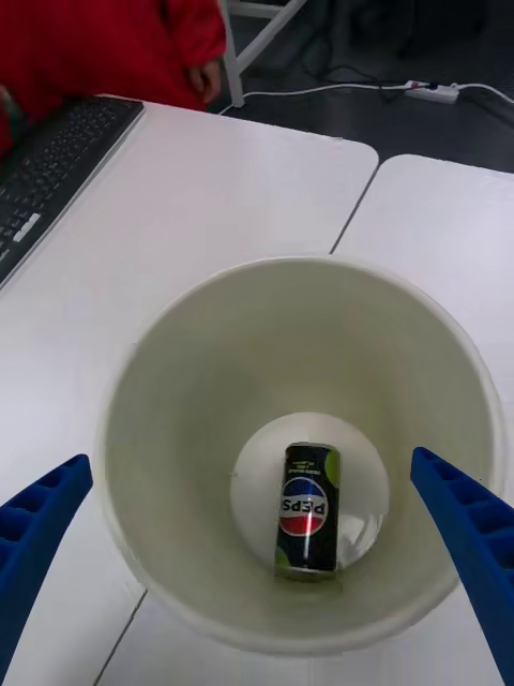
### Where along the depth axis is point (232, 91), counting from the camera (metres)? Use a full sentence.
In camera coordinates, point (232, 91) has a depth of 2.011 m.

### Estimate the distance between the camera and the green bin near (193, 354). Measure in metres. Use a full sentence.
The estimated depth of the green bin near (193, 354) from the camera is 0.297 m.

### Does the keyboard near (54, 172) or the can near (307, 509) sit farther from the camera? Use a full sentence.
Checking the keyboard near (54, 172) against the can near (307, 509), the farther from the camera turns out to be the keyboard.

